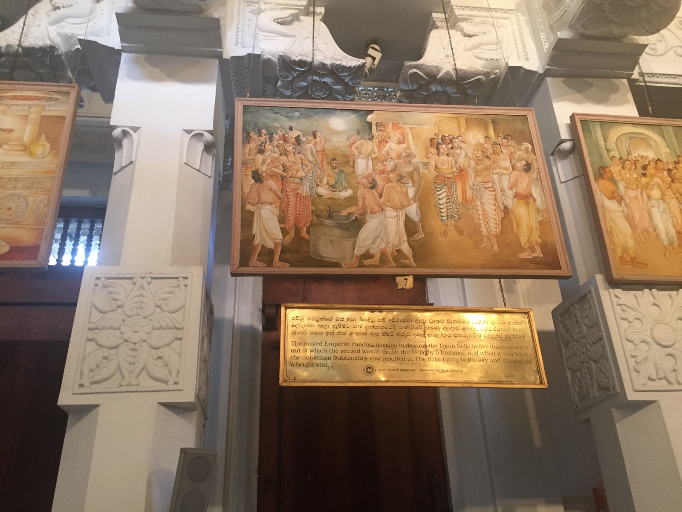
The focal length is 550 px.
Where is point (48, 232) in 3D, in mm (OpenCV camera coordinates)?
(-2088, -166, 3926)

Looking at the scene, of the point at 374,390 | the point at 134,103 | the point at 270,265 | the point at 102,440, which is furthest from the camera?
the point at 374,390

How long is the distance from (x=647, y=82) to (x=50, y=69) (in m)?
5.84

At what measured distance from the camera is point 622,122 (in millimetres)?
4887

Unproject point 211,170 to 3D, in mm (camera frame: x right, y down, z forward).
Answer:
(-1094, -724, 4637)

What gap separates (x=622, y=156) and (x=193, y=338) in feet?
12.6

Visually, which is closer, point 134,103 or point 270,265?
point 270,265

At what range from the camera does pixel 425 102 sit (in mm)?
5609

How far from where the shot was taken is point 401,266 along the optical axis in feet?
13.5

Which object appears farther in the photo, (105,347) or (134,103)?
(134,103)

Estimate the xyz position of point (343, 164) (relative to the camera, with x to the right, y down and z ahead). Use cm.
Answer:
(2, -76, 454)

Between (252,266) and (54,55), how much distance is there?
2.90m

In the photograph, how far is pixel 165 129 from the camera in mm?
4586

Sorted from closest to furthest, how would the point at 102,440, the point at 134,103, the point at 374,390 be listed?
the point at 102,440
the point at 134,103
the point at 374,390

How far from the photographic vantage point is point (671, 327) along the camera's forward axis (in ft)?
13.2

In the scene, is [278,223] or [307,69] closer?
[278,223]

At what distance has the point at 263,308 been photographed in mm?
5898

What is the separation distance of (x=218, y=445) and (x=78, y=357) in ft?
6.63

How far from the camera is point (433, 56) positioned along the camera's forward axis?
540 cm

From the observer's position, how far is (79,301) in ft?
12.0

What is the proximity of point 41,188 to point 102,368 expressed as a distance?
5.12 ft

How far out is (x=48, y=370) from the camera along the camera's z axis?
5438 mm

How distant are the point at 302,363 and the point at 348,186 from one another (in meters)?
1.47
